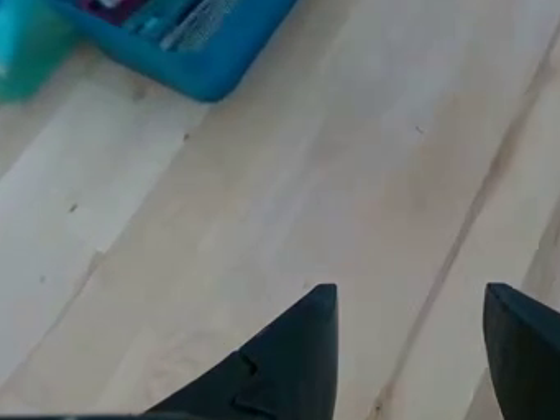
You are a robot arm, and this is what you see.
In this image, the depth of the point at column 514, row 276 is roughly 0.305 m.
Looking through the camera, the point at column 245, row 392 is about 0.065 m away.
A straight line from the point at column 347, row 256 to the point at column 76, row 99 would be 0.221 m long.
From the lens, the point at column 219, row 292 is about 0.330 m away.
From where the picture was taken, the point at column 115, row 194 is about 0.363 m away.
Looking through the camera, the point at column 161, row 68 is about 0.352 m away.
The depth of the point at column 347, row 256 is 0.325 m.
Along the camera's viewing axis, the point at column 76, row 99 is 0.394 m out.
